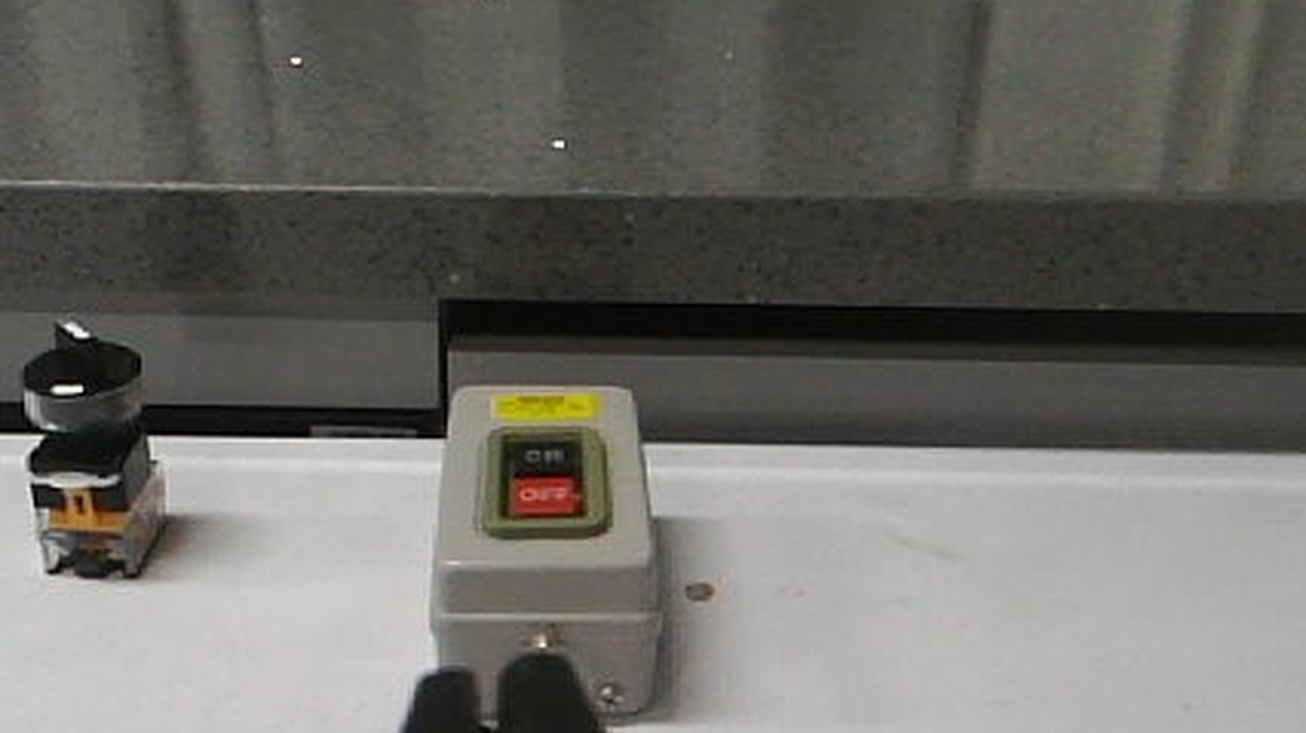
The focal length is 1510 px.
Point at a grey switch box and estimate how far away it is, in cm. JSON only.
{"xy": [550, 535], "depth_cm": 38.7}
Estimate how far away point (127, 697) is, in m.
0.411
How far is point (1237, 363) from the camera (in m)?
0.513
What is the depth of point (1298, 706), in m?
0.402
